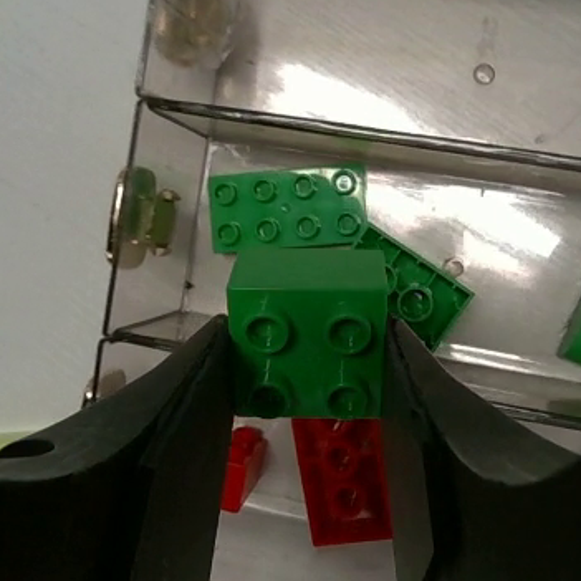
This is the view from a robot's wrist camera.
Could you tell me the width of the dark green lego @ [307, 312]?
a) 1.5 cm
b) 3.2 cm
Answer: b
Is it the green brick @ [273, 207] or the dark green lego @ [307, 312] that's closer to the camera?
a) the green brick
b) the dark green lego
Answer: b
